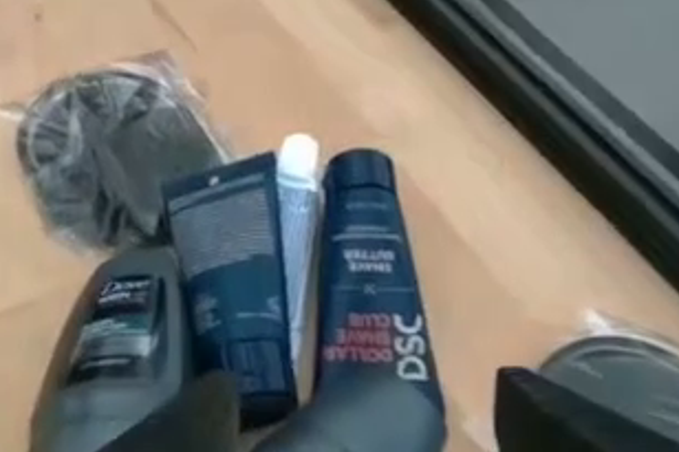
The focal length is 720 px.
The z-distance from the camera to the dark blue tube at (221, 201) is 0.262 m.
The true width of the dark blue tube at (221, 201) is 0.033 m.
